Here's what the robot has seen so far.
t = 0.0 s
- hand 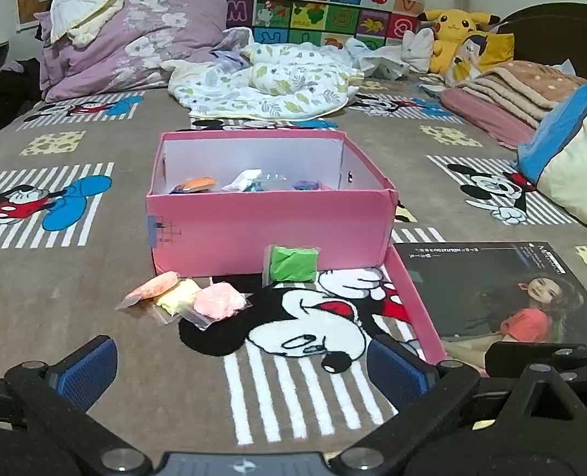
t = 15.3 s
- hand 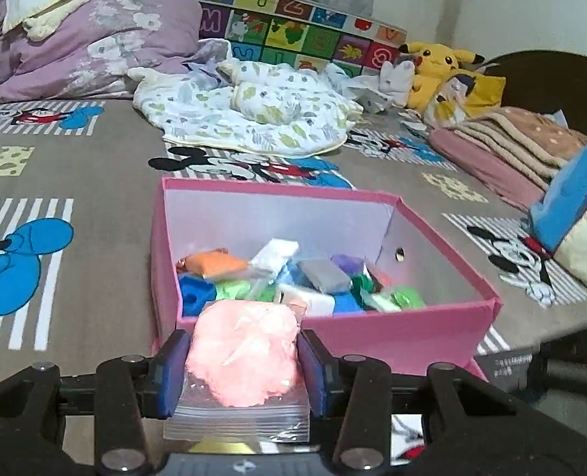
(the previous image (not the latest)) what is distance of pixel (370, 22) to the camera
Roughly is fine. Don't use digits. one hundred eighty-five centimetres
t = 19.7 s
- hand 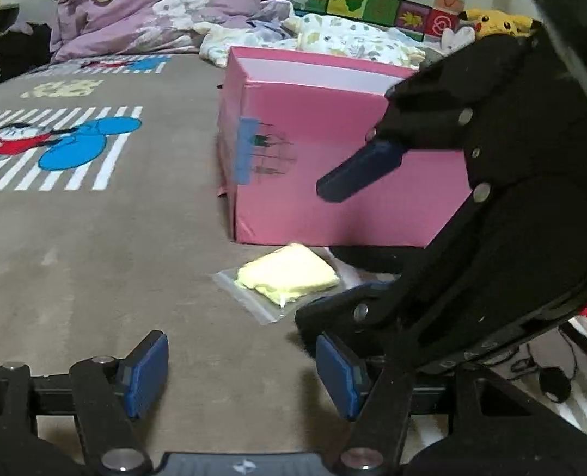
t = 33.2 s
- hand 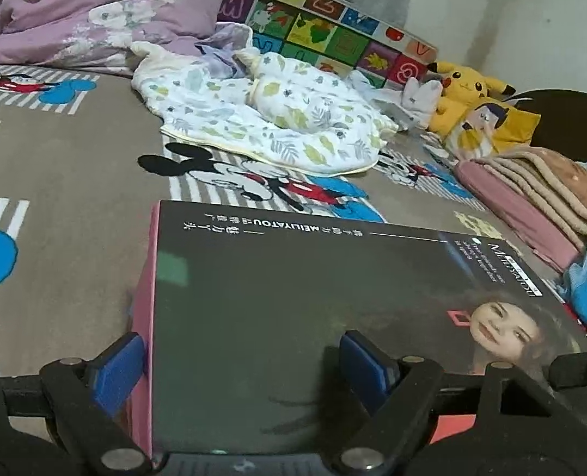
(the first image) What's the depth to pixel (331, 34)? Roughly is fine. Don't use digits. one hundred eighty-seven centimetres
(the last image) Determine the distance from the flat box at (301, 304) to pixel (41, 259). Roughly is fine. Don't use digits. twenty-five centimetres
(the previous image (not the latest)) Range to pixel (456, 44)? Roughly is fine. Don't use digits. one hundred sixty-eight centimetres
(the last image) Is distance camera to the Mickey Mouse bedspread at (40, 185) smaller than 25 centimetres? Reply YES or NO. NO
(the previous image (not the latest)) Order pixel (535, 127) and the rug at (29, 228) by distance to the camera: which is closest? pixel (535, 127)
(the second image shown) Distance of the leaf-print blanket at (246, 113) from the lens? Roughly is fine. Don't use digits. ninety-seven centimetres
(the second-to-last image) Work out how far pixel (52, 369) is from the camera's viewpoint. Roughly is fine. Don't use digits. fifteen centimetres
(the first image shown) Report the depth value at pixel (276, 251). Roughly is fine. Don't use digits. forty-six centimetres
